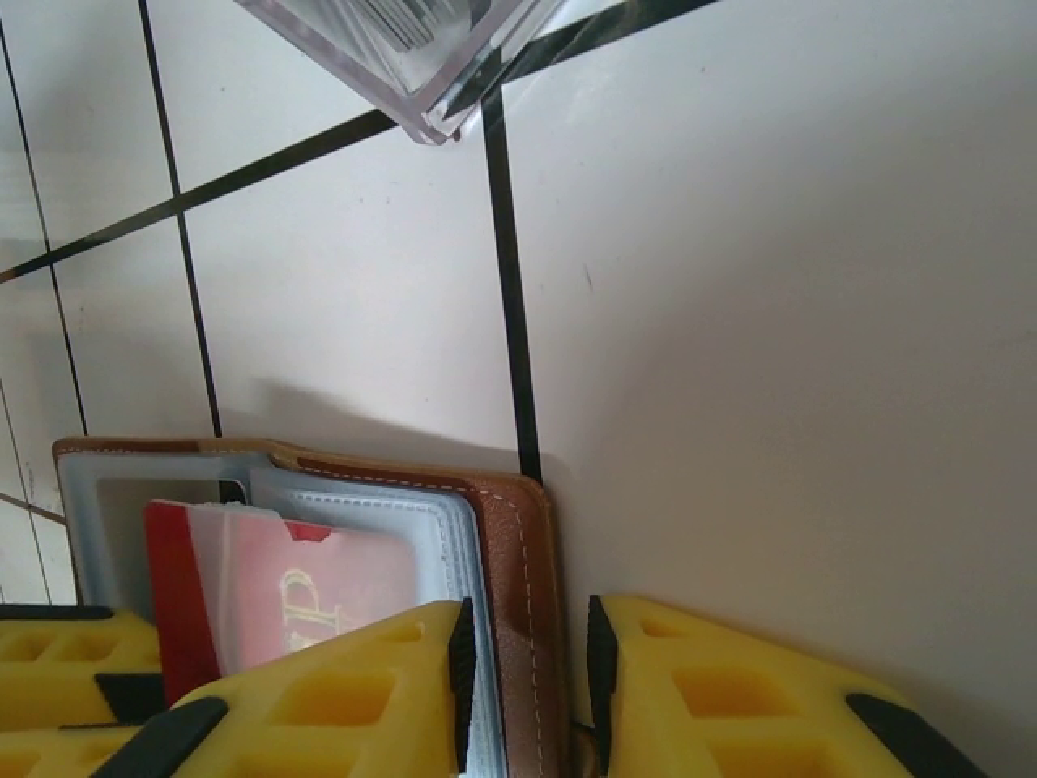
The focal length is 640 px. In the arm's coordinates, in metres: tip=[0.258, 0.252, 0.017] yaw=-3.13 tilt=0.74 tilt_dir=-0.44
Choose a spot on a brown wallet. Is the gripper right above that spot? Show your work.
Brown wallet: at (509, 503)
Spot straight below the gripper: (536, 629)
Gap right in the image: about -0.004 m
Gap up in the image: about 0.019 m
Image right, in the arm's axes = (cos(yaw), sin(yaw)) = (cos(-3.13), sin(-3.13)) = (-1.000, -0.012)
Image up, in the arm's axes = (-sin(yaw), cos(yaw)) = (0.012, -1.000)
Move = gap right * image right + gap up * image up = -0.004 * (-1.000, -0.012) + 0.019 * (0.012, -1.000) = (0.004, -0.019) m
Goal = tip + move = (0.258, 0.252) + (0.004, -0.019) = (0.262, 0.233) m
Length of the move = sqrt(0.004^2 + (-0.019)^2) = 0.019 m
Lined up (within 0.02 m)? 0.019 < 0.02, so yes
